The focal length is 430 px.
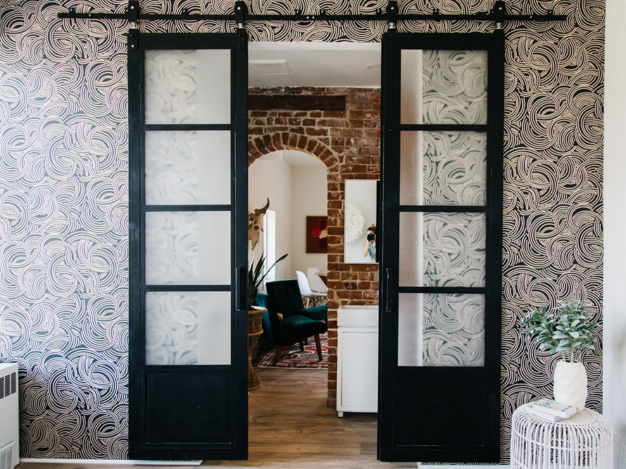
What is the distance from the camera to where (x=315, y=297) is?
7088 mm

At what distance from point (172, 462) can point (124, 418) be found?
0.39 meters

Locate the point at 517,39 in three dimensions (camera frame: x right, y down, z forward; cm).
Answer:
(121, -115, 251)

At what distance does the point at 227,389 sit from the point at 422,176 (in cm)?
171

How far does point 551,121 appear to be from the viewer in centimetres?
250

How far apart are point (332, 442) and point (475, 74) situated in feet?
8.33

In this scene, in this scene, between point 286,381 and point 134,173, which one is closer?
point 134,173

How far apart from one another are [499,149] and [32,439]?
328 cm

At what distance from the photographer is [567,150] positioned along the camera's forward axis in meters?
2.50

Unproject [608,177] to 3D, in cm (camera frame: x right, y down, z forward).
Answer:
(169, -33, 242)

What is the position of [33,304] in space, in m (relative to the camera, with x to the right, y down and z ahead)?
(-1.67, 0.42, 2.65)

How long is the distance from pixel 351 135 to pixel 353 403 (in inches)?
89.2

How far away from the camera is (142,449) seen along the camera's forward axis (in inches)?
102

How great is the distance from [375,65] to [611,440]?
9.24ft

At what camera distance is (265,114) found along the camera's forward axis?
4025 mm

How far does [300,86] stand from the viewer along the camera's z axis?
395 centimetres

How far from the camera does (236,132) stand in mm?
2556

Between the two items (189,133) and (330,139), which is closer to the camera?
(189,133)

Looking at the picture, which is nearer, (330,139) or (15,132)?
(15,132)

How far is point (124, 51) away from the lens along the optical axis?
2612 millimetres

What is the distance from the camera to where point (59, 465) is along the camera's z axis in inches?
103
